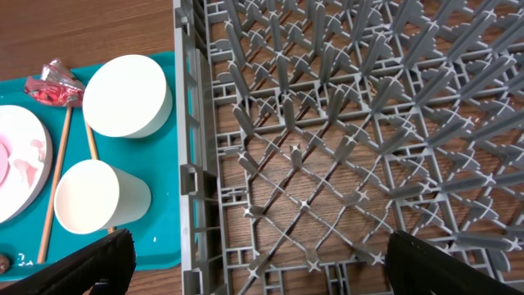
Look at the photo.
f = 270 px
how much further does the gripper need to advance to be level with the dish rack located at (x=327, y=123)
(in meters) 0.249 m
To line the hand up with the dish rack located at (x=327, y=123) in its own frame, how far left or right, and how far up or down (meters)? right: 0.085 m, then down: 0.043 m
